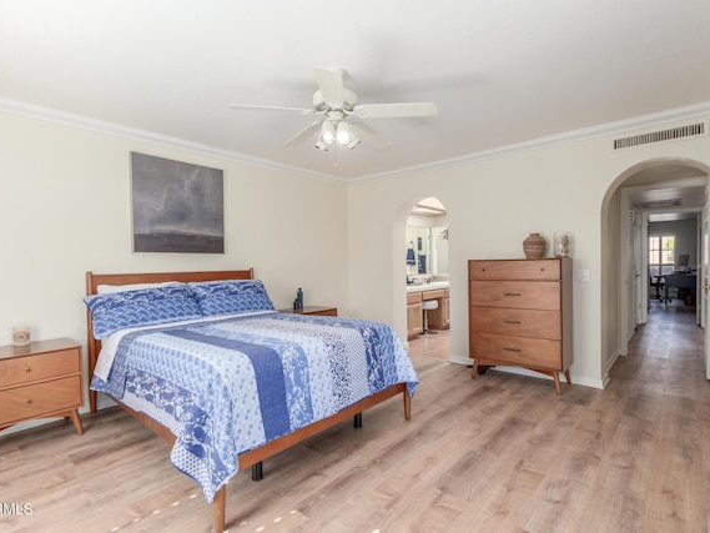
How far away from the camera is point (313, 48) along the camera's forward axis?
7.54ft

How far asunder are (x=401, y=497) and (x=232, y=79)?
2.72 metres

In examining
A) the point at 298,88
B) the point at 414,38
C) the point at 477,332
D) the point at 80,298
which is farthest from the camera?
the point at 477,332

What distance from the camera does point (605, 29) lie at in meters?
2.19

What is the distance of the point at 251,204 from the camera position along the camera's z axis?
4.68 meters

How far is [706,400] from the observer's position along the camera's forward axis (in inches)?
141

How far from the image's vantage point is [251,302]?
398 centimetres

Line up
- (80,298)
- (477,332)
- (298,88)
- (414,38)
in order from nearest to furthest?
1. (414,38)
2. (298,88)
3. (80,298)
4. (477,332)

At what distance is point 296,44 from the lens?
2262 millimetres

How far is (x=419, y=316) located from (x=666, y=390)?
332 centimetres

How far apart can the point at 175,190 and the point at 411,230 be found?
4.57 m

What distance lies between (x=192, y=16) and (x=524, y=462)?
10.2 ft

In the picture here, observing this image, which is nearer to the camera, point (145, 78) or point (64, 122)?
point (145, 78)

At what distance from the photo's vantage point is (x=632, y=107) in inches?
132

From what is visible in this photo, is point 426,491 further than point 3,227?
No

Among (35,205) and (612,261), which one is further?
(612,261)

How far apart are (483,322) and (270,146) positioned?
286 centimetres

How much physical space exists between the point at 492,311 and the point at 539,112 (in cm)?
188

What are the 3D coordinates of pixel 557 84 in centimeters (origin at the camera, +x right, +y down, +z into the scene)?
(139, -126, 285)

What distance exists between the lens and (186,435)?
76.7 inches

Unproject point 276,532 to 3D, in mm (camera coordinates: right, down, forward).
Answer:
(-371, 1248, 1901)

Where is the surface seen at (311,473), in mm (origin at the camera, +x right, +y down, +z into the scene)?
(-262, 1231, 2413)

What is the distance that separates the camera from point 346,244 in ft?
19.5
